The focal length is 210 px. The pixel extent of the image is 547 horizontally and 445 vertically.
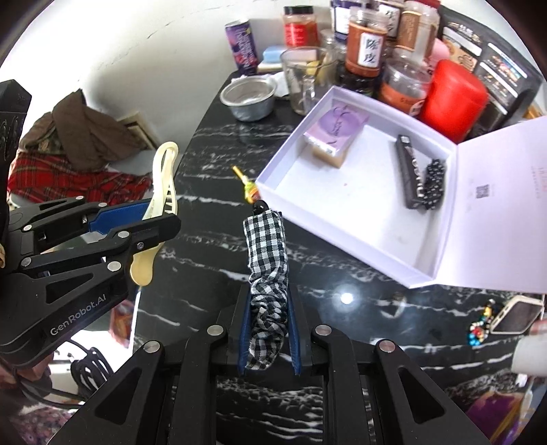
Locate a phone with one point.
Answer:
(517,313)

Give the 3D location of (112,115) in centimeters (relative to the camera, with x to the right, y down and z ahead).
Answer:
(-67.6, -50.8, 60.9)

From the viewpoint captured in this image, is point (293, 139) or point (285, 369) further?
point (293, 139)

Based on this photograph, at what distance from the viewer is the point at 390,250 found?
231 mm

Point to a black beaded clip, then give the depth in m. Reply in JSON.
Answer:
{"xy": [435, 183], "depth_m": 0.222}

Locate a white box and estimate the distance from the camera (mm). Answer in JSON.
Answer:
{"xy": [273, 170], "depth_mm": 249}

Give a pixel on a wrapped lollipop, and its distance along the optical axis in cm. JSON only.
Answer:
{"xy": [249, 186], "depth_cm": 26.6}

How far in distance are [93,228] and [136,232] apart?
41 mm

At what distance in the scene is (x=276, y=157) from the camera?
0.236 meters

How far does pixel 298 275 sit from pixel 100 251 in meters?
0.208

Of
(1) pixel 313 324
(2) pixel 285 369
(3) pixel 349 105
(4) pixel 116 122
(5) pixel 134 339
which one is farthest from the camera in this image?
(4) pixel 116 122

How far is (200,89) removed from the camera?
51.3 centimetres

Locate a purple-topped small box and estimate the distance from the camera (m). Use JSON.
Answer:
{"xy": [337, 134], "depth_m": 0.230}

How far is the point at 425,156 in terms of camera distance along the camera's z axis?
0.855ft

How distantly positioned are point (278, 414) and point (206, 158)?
1.289 feet

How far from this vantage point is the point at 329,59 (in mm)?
301

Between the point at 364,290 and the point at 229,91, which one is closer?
the point at 364,290

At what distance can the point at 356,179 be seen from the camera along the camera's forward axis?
0.877 ft

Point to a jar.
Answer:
(368, 42)

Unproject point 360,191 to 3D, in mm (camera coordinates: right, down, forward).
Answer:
(122, -57, 261)

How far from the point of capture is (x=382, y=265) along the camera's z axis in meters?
0.209

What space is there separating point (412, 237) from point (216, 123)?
38.1 cm

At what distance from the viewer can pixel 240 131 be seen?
1.100ft
